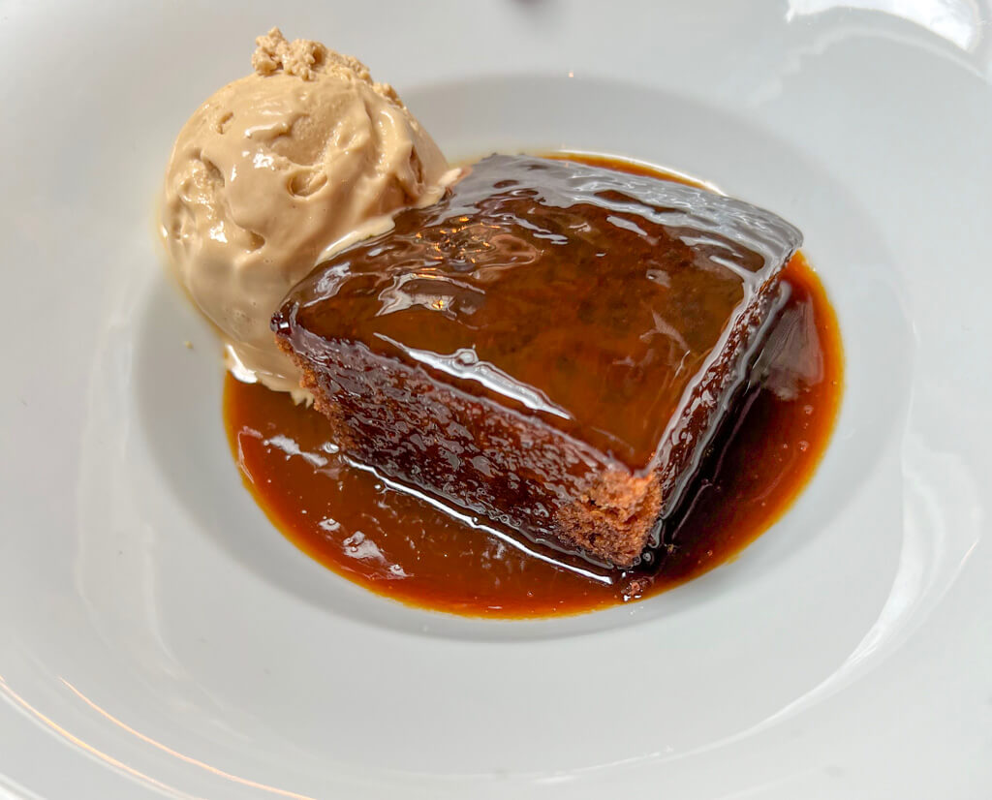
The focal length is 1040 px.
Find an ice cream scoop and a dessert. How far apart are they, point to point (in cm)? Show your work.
Ice cream scoop: at (286, 185), depth ~ 19.3 cm
Dessert: at (511, 562), depth ~ 19.3 cm
Offset in the image plane ~ 8.1 cm
Depth offset = 19.3 - 19.3 = 0.0 cm
Total distance = sqrt(offset in the image plane**2 + depth offset**2) = sqrt(8.1**2 + 0.0**2) = 8.1 cm
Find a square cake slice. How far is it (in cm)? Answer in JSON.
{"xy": [542, 346], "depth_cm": 16.9}
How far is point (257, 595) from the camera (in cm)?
17.7
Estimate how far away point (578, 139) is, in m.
0.26
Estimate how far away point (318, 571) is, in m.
0.19
